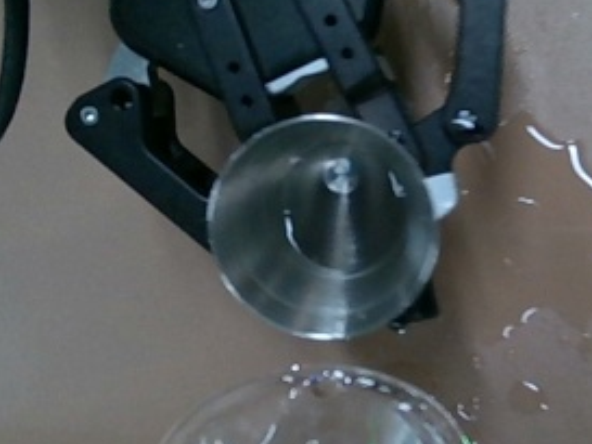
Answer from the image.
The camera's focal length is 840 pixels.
What's the depth to the point at 70,115? Answer: 21.2 centimetres
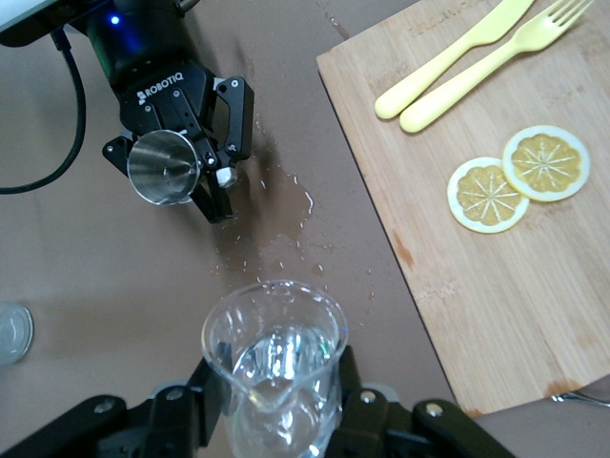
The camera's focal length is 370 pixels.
What's the depth to the point at 159,265? Answer: 38.2 centimetres
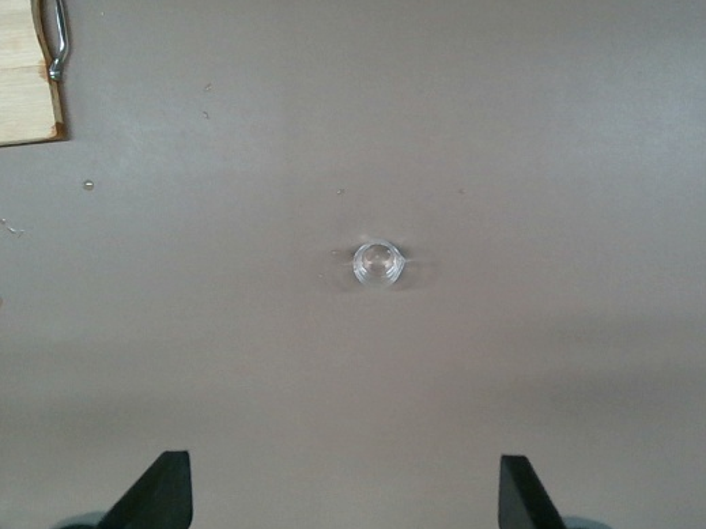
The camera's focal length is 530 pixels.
What's the depth to the point at 476,218? Answer: 57.3 centimetres
